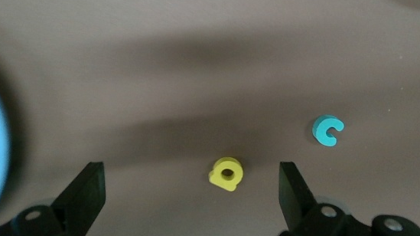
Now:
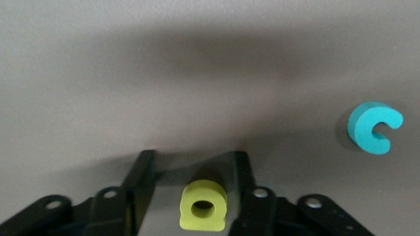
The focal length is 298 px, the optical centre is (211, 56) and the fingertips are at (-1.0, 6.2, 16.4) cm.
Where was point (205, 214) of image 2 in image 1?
[228, 178]
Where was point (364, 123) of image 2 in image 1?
[322, 127]
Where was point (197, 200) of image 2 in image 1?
[225, 168]
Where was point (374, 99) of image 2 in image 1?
[328, 113]
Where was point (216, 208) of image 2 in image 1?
[233, 177]
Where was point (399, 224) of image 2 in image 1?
[340, 189]
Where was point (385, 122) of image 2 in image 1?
[334, 127]
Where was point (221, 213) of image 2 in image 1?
[237, 180]
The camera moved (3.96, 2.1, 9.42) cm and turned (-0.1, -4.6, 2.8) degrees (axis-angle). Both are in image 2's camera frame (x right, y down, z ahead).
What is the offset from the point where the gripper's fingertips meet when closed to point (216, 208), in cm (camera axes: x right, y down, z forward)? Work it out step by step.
Match in image 1: (233, 177)
Lens distortion: small
Corrected for the turn = (233, 177) rotated by (0.1, 4.6, -2.8) degrees = (263, 176)
Disparity in x = 263 - 216 = 47 px
Pixels from centre = 263 - 211 = 52 px
Depth = (focal length * move right - pixels from centre * move ahead) / disparity = (298 * 3.96 - 52 * 9.42) / 47 = (1180.08 - 489.84) / 47 = 690.24 / 47 = 14.7 cm
Right of the camera = (x - centre x) * depth / focal length = (216 - 211) * 14.7 / 298 = 0.2 cm
Down from the camera = (y - centre y) * depth / focal length = (208 - 56) * 14.7 / 298 = 7.5 cm
From the fingertips = (right, down, depth) - fingertips = (0.2, 7.5, 14.7) - (-1.0, 6.2, 16.4) = (1.2, 1.3, -1.7) cm
Between the fingers? maybe
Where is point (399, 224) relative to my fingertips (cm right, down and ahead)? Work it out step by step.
Match in image 1: (340, 189)
Lens distortion: small
Corrected for the turn = (340, 189) rotated by (0.1, 4.6, -2.8) degrees = (376, 186)
Disparity in y = 186 - 224 = -38 px
Pixels from centre = 186 - 56 = 130 px
Depth = (focal length * move down - pixels from centre * move ahead) / disparity = (298 * 2.1 - 130 * 9.42) / (-38) = (625.8 - 1224.6) / (-38) = -598.8 / (-38) = 15.8 cm
Right of the camera ~ 10.1 cm
Down from the camera ~ 9.0 cm
From the fingertips = (right, down, depth) - fingertips = (10.1, 9.0, 15.8) - (-1.0, 6.2, 16.4) = (11.1, 2.8, -0.6) cm
Between the fingers? no
